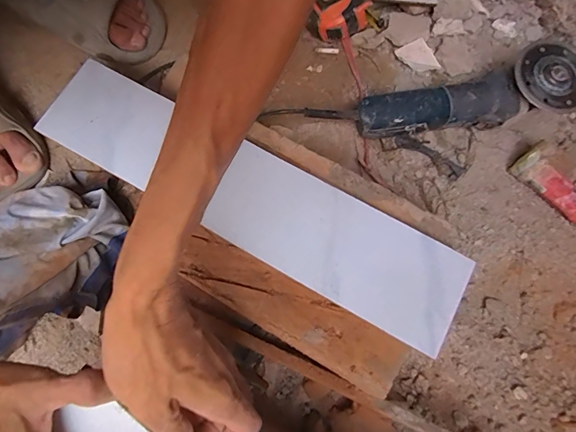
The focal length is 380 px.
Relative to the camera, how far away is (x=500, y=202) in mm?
549

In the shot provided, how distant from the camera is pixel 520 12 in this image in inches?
24.15

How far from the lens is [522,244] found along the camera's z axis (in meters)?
0.53

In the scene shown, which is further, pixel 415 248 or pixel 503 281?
pixel 503 281

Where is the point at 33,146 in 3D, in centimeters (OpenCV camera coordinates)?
(-32.7, -9.0, 44.9)

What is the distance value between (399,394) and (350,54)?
1.503 ft

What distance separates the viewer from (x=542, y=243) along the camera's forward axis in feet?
1.75

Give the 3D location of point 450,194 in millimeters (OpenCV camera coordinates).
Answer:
(218, -31, 541)

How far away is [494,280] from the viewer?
20.43 inches

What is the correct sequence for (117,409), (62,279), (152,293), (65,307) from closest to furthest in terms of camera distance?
(152,293), (117,409), (62,279), (65,307)

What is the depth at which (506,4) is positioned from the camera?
61.9 centimetres

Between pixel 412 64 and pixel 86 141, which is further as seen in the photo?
pixel 412 64

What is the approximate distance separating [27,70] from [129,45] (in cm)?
14.3

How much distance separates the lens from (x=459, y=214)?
53.4 centimetres

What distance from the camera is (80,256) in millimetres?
401

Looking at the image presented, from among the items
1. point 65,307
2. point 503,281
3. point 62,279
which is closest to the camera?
point 62,279

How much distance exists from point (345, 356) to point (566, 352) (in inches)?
11.65

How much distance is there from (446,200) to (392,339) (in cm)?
22.8

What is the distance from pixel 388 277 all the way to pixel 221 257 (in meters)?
0.17

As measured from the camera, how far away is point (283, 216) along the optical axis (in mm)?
409

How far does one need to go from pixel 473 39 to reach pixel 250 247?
48.4cm

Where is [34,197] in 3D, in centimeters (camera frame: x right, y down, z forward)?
(-29.2, -2.1, 40.4)

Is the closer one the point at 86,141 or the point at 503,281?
the point at 86,141
